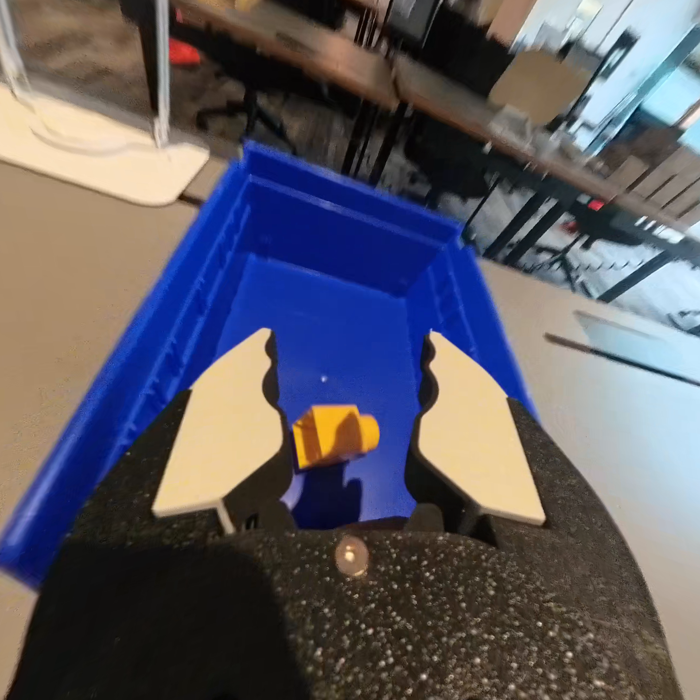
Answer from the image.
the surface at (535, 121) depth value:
1422mm.
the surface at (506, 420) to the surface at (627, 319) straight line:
810mm.
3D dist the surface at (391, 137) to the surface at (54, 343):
1897mm.
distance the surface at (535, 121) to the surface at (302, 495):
1952mm.
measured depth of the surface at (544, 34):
3068mm.
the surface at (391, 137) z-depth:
1628mm.
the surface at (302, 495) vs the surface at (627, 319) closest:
The surface at (302, 495).
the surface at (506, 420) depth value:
79mm.
